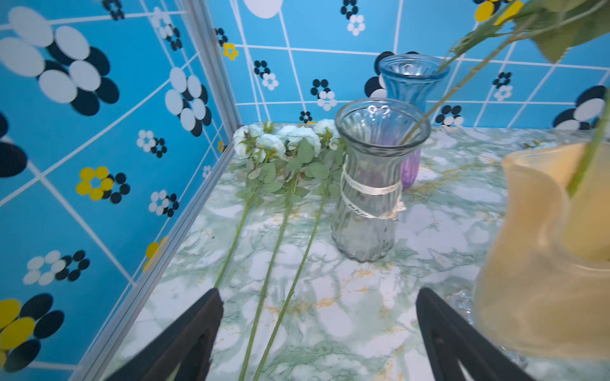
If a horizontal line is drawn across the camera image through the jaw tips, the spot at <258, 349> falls below it.
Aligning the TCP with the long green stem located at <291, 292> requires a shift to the left.
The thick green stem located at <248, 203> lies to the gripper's left.
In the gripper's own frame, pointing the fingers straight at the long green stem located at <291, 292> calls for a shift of 3.3 centimeters to the left and 17.8 centimeters down.
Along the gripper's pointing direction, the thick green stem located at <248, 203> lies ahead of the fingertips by 31.1 centimeters.
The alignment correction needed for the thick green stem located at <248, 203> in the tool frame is 13.7 centimeters to the left and 15.3 centimeters down.
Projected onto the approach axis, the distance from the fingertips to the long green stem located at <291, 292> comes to 13.5 centimeters.
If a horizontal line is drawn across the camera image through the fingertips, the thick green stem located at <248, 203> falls above it.
